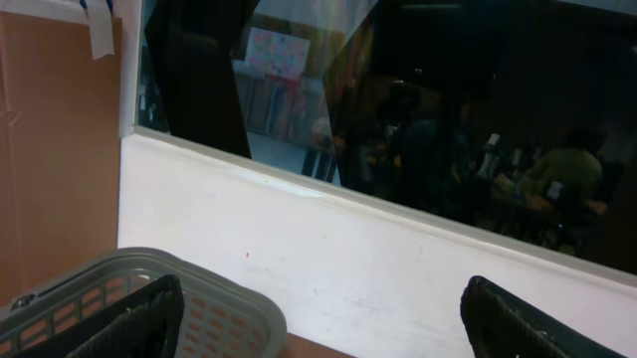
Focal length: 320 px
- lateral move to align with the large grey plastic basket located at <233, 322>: 128mm to the left
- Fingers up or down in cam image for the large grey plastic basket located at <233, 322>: Down
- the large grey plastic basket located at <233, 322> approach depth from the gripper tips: 260mm
